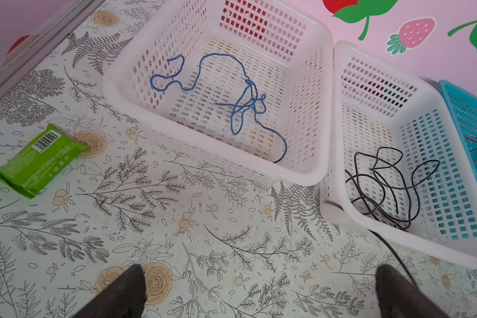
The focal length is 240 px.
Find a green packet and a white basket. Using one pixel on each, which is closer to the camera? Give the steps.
Green packet: at (52, 150), depth ≈ 27.3 cm
White basket: at (221, 14), depth ≈ 47.5 cm
Depths: 27.3 < 47.5
Answer: green packet
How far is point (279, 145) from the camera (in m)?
0.40
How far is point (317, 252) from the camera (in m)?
0.34
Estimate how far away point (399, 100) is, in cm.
52.6
